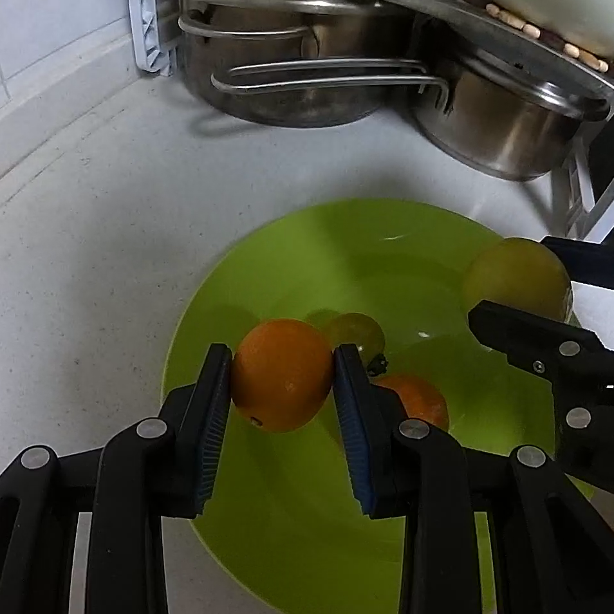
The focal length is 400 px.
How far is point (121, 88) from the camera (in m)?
0.324
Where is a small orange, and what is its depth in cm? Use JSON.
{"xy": [423, 402], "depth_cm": 13.0}
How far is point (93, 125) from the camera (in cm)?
28.9
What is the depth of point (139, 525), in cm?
4.8
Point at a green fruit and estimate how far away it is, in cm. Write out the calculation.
Location: (359, 329)
Opposite edges: (330, 321), (383, 350)
Apparent size = √((383 − 330)² + (350 − 321)²) = 60 px
Real size ≈ 2.6 cm
Depth = focal length × real size / apparent size = 400 × 2.6 / 60 = 17.3 cm
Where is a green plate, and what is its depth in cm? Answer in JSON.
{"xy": [284, 524], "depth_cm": 12.7}
